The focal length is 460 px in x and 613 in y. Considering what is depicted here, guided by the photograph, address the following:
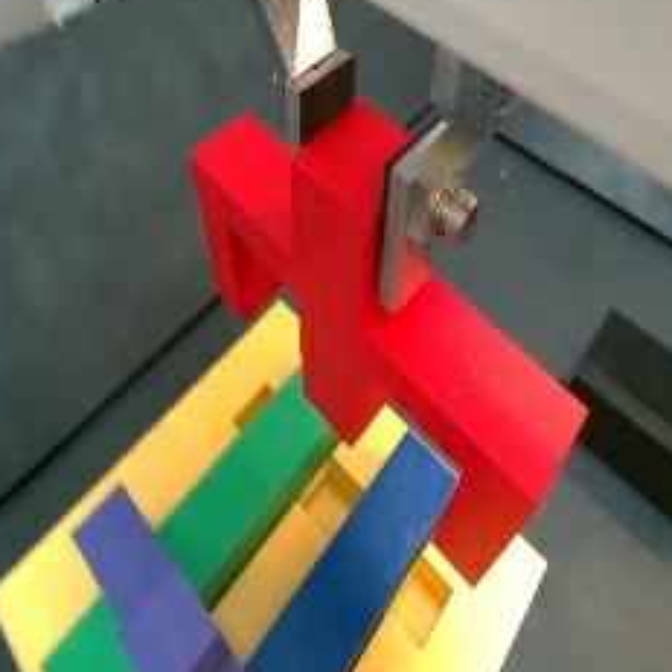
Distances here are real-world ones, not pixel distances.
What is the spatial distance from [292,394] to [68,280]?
20.4 cm

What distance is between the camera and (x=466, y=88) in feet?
0.325

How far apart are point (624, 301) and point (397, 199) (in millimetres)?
427

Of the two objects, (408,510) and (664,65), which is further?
(408,510)

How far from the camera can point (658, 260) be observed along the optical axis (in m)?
0.473

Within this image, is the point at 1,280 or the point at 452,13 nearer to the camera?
the point at 452,13

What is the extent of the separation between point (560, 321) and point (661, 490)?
137 millimetres

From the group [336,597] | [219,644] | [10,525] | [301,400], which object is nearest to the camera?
[219,644]

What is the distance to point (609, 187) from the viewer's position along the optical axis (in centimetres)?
50.4

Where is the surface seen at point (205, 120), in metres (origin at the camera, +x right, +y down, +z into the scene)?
(-0.121, -0.149, 0.416)

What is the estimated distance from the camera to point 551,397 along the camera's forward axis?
0.440 feet

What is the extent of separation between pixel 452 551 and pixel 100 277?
1.056ft

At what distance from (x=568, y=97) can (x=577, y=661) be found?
32.3cm

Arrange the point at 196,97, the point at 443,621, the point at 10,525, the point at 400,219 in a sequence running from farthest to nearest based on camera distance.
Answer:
1. the point at 196,97
2. the point at 10,525
3. the point at 443,621
4. the point at 400,219

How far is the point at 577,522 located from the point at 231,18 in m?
0.443

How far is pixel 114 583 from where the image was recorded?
0.219 meters

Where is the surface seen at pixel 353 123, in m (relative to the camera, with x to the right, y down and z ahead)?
(0.005, -0.048, 0.137)

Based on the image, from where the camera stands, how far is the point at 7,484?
331 millimetres

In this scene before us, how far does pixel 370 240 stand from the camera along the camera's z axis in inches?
4.82

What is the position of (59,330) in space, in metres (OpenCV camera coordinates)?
(-0.217, -0.003, 0.351)

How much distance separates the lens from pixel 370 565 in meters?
0.243

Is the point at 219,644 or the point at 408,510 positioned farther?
the point at 408,510

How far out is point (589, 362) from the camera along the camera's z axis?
40.0cm
